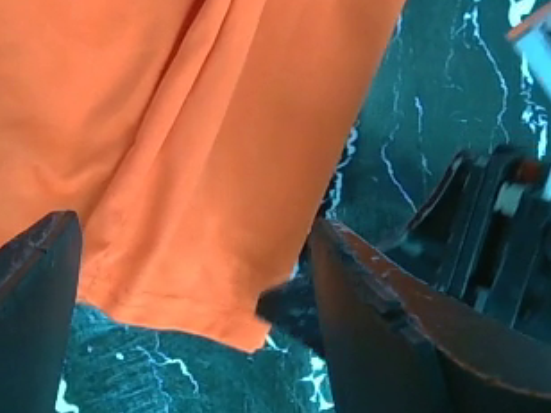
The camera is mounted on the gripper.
### Does the surface at x=135, y=192 fall at a range of less than 60 centimetres from the camera? (Y/N)
Y

### Let me check the distance from the surface at x=326, y=252 to the surface at x=228, y=145. Write numbers in words.
eighteen centimetres

### Find the depth of the surface at x=491, y=29. Write numbers in words.
thirty-seven centimetres

